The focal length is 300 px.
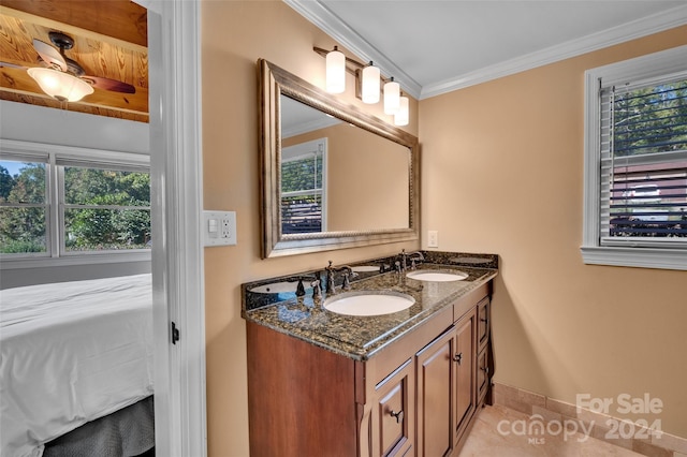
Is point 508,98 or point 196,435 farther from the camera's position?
point 508,98

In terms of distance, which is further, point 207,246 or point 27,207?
point 27,207

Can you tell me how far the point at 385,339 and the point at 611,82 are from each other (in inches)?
76.2

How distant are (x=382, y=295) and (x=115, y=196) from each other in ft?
12.0

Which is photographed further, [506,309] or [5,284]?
[5,284]

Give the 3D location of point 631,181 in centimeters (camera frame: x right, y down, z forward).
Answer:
(157, -25, 165)

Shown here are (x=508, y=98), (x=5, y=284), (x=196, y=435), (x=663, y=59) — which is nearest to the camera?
(x=196, y=435)

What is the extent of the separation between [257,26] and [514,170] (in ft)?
5.54

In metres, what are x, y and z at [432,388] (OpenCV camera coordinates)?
(0.36, 0.65, 1.22)

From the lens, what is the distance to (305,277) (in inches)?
53.3

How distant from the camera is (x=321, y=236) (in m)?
1.48

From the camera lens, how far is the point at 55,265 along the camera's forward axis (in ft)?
10.4

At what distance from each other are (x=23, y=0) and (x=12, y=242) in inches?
109

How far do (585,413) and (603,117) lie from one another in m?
1.71

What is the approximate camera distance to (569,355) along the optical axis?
5.94ft

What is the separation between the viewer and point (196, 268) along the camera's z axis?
1.00 m

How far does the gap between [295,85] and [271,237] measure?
67cm

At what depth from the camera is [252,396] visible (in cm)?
114

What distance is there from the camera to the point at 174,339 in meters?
0.99

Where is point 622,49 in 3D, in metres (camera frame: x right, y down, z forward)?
(1.52, -0.97, 1.64)

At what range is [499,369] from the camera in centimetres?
204

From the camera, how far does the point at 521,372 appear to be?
1.96 m

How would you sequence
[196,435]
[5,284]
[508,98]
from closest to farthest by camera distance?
[196,435] < [508,98] < [5,284]
